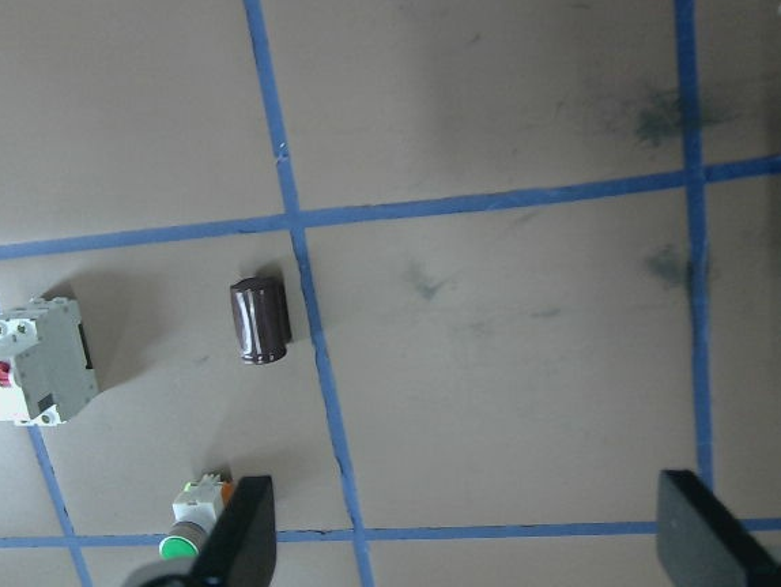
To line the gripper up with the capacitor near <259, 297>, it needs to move 4.3 in left.
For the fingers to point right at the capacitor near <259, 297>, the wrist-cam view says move up.
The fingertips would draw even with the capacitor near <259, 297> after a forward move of 9.3 in.
